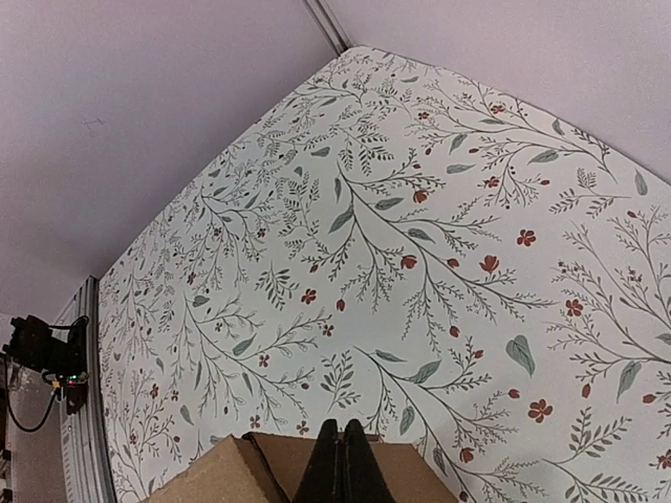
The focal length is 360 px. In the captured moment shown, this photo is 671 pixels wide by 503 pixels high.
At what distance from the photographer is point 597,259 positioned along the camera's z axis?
23.4 centimetres

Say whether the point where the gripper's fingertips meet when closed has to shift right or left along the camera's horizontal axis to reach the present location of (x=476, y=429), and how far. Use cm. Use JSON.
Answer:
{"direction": "right", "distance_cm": 9.9}

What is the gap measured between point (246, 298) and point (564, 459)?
1.138 ft

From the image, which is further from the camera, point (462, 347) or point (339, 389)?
point (339, 389)

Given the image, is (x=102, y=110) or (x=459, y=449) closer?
(x=459, y=449)

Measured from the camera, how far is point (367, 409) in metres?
0.268

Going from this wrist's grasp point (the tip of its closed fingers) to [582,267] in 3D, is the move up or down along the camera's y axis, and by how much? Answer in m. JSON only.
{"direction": "up", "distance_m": 0.038}

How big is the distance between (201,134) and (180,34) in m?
0.200

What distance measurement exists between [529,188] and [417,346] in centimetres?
17.7

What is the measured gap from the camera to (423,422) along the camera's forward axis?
24.2 cm

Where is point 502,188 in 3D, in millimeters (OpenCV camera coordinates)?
(156, -58, 309)

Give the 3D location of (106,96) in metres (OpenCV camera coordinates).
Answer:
(-0.401, -0.266, 0.495)

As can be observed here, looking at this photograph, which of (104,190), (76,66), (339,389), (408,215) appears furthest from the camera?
(104,190)

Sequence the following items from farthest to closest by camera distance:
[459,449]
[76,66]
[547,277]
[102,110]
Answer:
1. [102,110]
2. [76,66]
3. [547,277]
4. [459,449]

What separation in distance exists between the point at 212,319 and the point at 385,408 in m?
0.241

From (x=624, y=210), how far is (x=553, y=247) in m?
0.078

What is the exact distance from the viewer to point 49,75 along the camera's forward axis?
0.417 metres

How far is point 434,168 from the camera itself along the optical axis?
14.23 inches

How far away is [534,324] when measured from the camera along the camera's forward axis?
239 mm

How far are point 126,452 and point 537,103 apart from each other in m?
0.661

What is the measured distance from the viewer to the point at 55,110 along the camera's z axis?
45.5 centimetres

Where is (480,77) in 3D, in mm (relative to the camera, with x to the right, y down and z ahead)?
(179, -215, 387)

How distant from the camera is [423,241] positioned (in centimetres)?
32.4

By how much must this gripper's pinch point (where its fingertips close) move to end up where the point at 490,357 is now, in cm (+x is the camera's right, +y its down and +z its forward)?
(11.4, 2.9, 15.0)

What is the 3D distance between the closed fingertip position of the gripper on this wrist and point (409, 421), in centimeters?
18.1

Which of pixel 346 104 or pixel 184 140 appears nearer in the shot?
pixel 346 104

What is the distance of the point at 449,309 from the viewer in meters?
0.279
